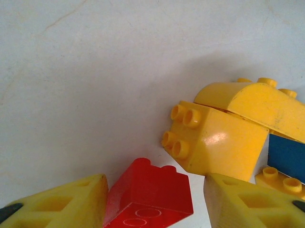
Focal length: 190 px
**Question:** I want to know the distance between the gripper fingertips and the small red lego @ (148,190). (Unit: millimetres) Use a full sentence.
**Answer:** The distance from the fingertips to the small red lego @ (148,190) is 13 millimetres.

